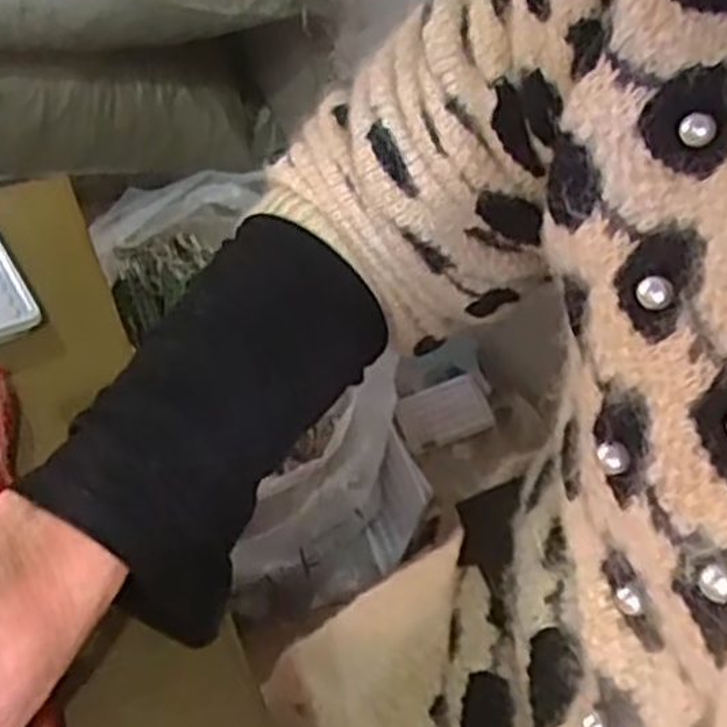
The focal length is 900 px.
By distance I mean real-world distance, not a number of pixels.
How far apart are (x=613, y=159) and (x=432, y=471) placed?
1.137 m

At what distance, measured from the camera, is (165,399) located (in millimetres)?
326

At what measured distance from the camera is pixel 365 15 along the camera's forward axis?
1.366 m

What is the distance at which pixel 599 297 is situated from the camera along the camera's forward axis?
0.784 ft

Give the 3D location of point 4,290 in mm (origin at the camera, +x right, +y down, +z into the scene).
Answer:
(-185, -37, 450)

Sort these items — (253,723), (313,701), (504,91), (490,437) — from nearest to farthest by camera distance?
(504,91)
(253,723)
(313,701)
(490,437)

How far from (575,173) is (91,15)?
1.110 m

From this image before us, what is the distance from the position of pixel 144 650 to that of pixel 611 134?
23.2 centimetres

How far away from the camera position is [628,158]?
226 mm

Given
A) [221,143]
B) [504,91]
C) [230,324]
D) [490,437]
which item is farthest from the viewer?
[221,143]

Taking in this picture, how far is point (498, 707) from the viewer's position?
1.112ft

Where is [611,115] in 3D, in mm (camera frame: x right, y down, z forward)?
(61, -62, 225)

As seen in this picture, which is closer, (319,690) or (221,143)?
(319,690)

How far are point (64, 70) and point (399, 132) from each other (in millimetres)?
1155

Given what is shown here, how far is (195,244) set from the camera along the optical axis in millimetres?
948

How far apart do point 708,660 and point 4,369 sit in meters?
0.327

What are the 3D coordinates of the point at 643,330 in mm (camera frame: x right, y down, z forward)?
(67, -9, 225)

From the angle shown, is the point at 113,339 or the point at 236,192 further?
the point at 236,192

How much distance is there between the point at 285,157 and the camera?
0.382m

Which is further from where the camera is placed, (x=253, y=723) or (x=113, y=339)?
(x=113, y=339)

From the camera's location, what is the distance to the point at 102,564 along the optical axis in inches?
11.25

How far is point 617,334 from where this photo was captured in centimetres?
23.3

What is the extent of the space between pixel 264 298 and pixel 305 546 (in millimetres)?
428
